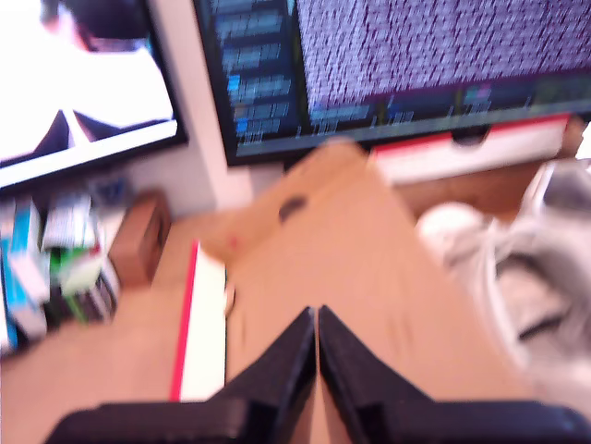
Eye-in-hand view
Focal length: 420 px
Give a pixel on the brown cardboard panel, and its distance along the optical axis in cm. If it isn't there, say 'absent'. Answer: <352, 259>, 33.2 cm
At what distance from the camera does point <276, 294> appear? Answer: 37.1 cm.
